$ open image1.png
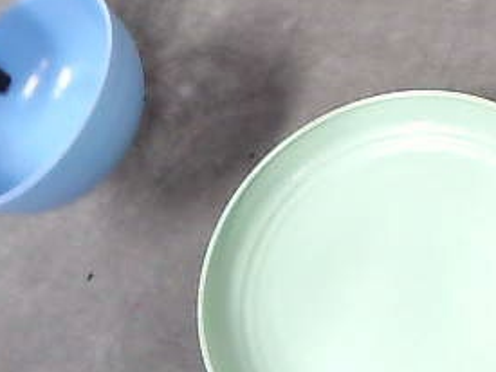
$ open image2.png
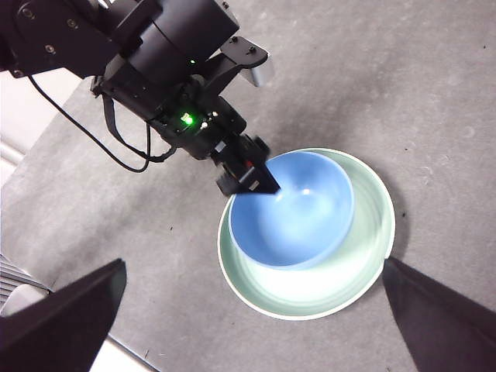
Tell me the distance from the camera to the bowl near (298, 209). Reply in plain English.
That's 0.411 m.
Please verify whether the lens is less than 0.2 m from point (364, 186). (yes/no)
no
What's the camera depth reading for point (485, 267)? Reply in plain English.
Roughly 0.314 m.
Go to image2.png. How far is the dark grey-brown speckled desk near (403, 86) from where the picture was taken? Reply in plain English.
Somewhere near 0.444 m.
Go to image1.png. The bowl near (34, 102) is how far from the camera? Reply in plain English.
0.510 m from the camera.
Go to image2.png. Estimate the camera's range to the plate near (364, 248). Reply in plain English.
Its depth is about 0.362 m.
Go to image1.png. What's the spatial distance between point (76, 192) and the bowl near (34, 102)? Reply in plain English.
Roughly 0.095 m in a straight line.
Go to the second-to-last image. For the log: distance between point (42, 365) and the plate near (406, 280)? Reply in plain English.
Approximately 0.218 m.
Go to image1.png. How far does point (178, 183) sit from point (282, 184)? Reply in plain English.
Just about 0.084 m.
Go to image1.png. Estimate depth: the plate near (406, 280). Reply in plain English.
Around 0.395 m.
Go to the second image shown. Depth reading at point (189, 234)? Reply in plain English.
About 0.467 m from the camera.
